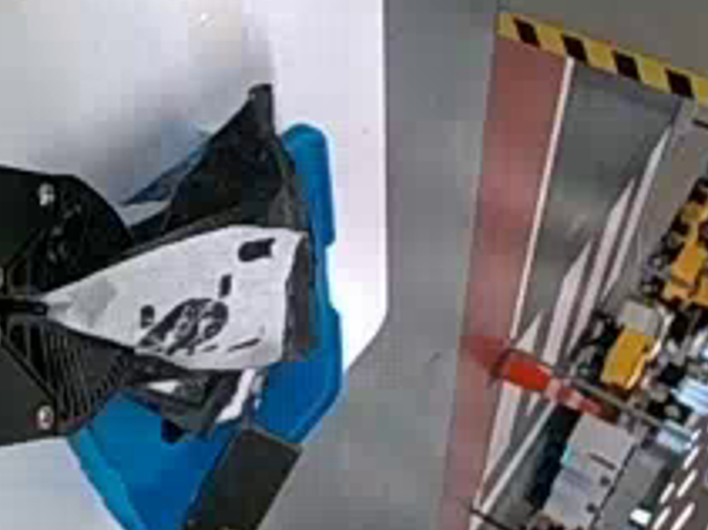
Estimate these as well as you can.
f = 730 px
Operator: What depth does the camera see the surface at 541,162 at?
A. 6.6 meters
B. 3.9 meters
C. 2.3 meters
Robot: B.
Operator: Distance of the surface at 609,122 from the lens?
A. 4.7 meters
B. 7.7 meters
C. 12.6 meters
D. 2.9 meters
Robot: A.
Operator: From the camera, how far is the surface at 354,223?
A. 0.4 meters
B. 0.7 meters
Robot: B.
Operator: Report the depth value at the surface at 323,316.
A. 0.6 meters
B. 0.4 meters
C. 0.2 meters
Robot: A.
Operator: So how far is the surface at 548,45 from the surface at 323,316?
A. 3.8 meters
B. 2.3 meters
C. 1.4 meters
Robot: B.
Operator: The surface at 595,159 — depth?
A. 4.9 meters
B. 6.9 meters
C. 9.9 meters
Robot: A.
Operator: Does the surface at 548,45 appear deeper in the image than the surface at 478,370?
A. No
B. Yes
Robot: A.
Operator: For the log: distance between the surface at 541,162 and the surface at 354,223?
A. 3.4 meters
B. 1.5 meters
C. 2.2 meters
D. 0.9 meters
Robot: A.
